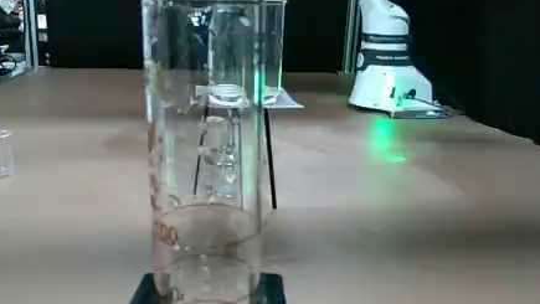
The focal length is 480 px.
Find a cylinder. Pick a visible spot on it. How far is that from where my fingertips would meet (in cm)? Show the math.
Where the fingertips would meet: pixel (213, 298), depth ≈ 15.6 cm
Cylinder: pixel (202, 39), depth ≈ 11.2 cm
Forward = object depth − fingertip depth = 11.2 − 15.6 = -4.4 cm
Right of the fingertips ≈ 0.0 cm
Down from the fingertips ≈ -7.5 cm
Distance = √(forward² + right² + down²) = √((-4.4)² + 0.0² + (-7.5)²) = 8.7 cm
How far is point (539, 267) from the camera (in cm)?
47.2
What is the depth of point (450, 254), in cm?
49.4
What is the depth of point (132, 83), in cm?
143.2
